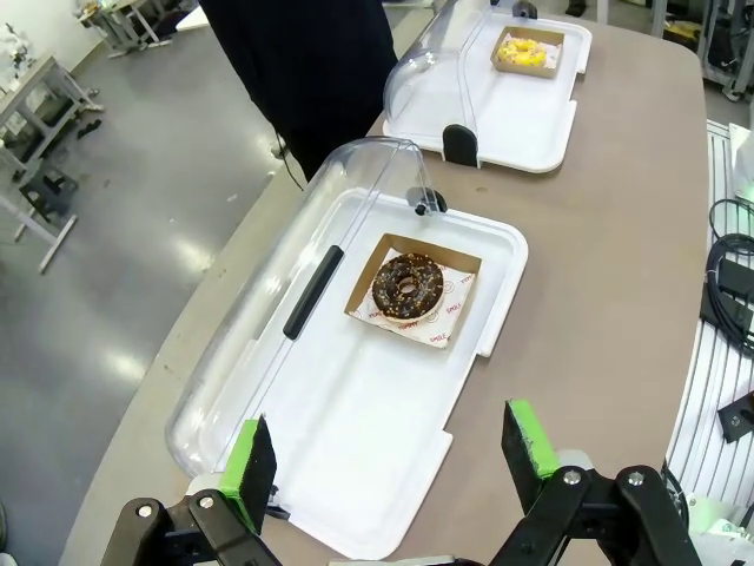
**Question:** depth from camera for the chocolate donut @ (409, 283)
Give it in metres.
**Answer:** Looks like 0.54 m.

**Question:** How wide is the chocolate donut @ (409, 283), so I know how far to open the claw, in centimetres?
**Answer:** About 9 cm across.

